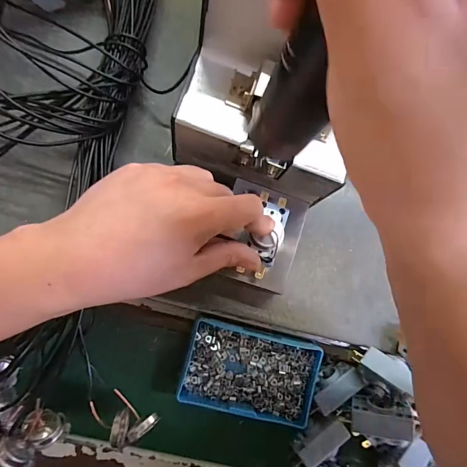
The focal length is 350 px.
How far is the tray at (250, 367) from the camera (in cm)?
30.6
